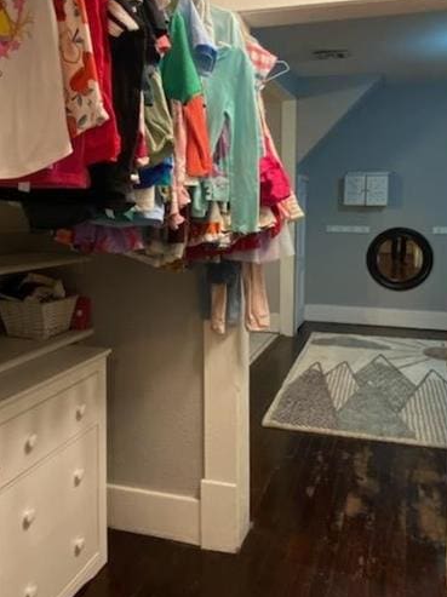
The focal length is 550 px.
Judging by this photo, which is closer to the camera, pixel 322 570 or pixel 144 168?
pixel 144 168

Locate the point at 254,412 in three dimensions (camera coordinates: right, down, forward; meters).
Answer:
(0.21, 0.74, 3.63)

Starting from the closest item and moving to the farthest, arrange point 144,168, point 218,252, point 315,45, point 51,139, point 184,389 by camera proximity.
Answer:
point 51,139 < point 144,168 < point 218,252 < point 184,389 < point 315,45

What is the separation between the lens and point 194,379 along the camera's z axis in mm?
2220

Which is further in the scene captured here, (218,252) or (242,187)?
(218,252)

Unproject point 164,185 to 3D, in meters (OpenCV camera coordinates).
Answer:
(-0.13, -0.25, 1.21)

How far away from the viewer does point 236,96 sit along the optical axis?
1555 millimetres

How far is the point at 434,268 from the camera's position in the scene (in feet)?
19.2

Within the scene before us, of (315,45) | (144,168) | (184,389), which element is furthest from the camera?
(315,45)

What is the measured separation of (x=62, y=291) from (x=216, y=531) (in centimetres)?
112

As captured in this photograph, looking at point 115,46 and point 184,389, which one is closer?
point 115,46

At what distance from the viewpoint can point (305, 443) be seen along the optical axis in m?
3.21

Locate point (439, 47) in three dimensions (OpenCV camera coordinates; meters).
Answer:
(1.70, -1.98, 4.25)

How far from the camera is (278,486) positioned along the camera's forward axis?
2760 millimetres

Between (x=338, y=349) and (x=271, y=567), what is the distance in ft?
10.1

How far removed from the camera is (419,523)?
2459 millimetres

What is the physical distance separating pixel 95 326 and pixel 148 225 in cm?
103

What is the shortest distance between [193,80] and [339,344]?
425cm

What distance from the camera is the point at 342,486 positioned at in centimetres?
277

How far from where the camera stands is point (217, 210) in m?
1.51

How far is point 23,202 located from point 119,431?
1.41 m

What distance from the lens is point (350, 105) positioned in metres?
5.21

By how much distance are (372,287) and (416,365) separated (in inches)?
61.0
